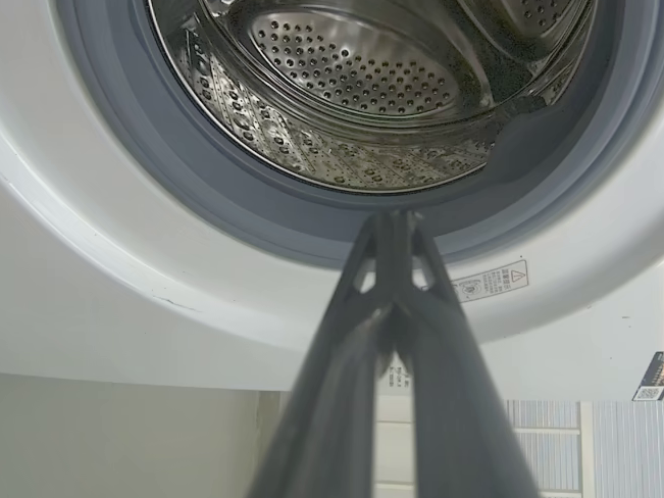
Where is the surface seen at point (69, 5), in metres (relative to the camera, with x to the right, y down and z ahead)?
(-0.146, -0.136, 0.285)

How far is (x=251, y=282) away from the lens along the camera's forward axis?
40.8cm

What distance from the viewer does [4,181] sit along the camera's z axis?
0.35 m

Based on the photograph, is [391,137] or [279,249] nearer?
[279,249]

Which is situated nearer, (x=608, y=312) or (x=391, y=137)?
(x=608, y=312)

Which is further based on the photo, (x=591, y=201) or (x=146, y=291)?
(x=146, y=291)

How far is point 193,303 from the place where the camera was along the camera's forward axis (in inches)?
16.19

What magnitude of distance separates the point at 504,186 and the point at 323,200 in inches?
5.52

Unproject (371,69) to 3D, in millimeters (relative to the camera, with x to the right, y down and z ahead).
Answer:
(52, -246, 671)

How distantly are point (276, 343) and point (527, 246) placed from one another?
0.21 metres

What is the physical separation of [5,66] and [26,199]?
8.7 cm

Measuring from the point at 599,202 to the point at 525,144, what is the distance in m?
0.06

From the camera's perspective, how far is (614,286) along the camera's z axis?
0.33m

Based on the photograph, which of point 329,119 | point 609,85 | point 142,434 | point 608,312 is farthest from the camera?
point 142,434

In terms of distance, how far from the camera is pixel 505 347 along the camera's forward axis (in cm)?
38.6

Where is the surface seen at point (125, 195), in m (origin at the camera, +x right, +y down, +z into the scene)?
(-0.143, -0.038, 0.369)

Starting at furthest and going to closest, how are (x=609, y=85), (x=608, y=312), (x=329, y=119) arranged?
(x=329, y=119)
(x=608, y=312)
(x=609, y=85)

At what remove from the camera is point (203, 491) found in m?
1.29

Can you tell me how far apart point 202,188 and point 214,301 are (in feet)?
0.34

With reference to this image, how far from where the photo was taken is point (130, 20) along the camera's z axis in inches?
12.84

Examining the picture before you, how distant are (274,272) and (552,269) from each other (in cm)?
20.8

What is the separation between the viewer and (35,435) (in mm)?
748

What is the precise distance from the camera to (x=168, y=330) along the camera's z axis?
1.395 ft
